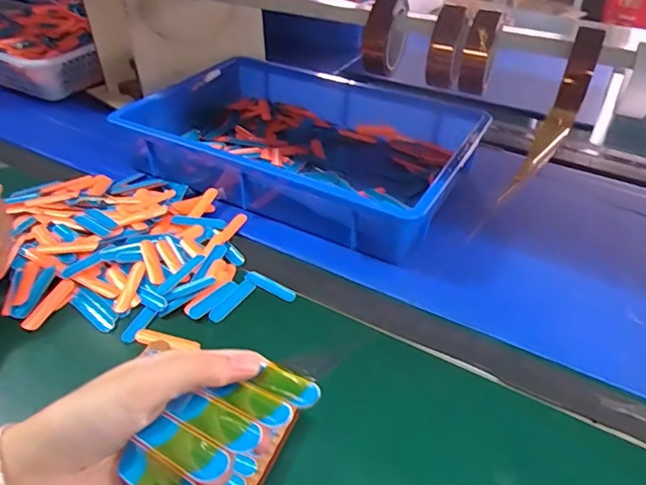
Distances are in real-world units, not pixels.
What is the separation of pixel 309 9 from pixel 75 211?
0.568 m

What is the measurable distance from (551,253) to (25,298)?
1.847ft

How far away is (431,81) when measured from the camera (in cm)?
67.8

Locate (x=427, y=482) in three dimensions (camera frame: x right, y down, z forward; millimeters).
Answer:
(79, 181, 389)

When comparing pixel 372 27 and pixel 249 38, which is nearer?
pixel 372 27

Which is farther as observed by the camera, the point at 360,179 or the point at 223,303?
the point at 360,179

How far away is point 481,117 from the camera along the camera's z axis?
0.698 m

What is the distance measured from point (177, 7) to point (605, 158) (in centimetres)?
68.2

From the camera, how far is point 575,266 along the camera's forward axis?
582mm

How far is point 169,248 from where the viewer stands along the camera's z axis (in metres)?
0.562

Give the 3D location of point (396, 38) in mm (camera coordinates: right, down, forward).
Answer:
(100, -278, 702)

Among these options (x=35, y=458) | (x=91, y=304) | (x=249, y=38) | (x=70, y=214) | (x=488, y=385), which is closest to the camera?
(x=35, y=458)

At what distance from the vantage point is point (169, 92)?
2.398 feet

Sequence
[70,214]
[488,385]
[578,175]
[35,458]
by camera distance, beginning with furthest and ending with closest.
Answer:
[578,175], [70,214], [488,385], [35,458]

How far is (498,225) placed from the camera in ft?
2.056

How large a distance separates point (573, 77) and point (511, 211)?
0.169 m

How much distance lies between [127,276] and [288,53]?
594 millimetres

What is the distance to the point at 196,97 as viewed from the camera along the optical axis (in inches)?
30.51

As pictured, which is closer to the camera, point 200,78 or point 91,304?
point 91,304

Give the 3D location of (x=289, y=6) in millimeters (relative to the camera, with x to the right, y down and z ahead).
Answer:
(-59, -414, 905)

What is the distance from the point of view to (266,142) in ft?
2.489

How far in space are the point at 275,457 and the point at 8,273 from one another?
33.8cm

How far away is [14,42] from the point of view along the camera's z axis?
0.810 meters
